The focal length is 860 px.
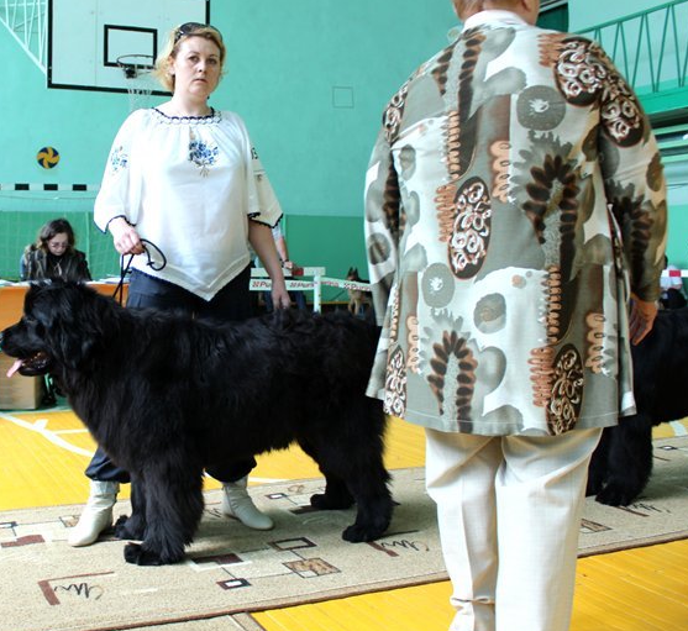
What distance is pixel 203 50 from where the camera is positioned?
2.84 metres

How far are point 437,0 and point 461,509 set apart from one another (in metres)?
14.2

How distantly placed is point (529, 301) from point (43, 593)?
1.63 meters

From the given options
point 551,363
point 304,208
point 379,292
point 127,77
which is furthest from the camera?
point 304,208

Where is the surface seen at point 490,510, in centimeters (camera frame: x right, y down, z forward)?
(31, 41, 182)

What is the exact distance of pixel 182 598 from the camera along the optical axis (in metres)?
2.34

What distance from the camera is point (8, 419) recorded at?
5499 millimetres

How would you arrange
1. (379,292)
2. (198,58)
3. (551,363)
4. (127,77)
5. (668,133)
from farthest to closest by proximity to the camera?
(668,133) → (127,77) → (198,58) → (379,292) → (551,363)

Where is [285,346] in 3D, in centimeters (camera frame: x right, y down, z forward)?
(-19, 10, 286)

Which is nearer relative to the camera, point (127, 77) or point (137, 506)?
point (137, 506)

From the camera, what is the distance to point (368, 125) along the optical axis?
1436cm

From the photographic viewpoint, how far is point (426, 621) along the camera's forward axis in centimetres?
219

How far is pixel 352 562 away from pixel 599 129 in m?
1.61

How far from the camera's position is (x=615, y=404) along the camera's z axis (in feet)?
5.32

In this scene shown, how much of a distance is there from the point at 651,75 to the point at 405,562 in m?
10.9

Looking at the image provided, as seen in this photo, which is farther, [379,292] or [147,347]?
[147,347]

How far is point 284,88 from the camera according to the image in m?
13.7

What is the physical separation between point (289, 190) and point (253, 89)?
1.67m

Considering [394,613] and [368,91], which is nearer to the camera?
[394,613]

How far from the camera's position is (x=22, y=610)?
7.38 ft

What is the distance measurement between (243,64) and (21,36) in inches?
130

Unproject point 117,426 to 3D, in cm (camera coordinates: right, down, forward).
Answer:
(-70, 34, 267)

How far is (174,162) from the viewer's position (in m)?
2.81
